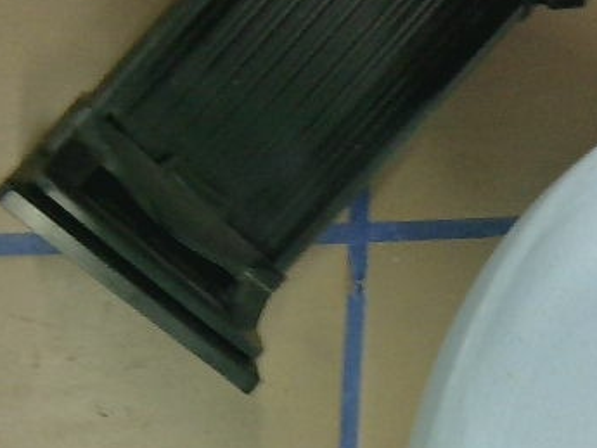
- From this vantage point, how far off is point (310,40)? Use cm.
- 35 centimetres or so.
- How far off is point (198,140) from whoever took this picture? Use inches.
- The camera is 13 inches from point (198,140).
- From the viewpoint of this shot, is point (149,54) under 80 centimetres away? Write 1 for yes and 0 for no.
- 1
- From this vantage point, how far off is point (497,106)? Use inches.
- Around 16 inches.
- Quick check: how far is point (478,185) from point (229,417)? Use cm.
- Estimated: 17 centimetres.
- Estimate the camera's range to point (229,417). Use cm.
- Close to 39 centimetres.
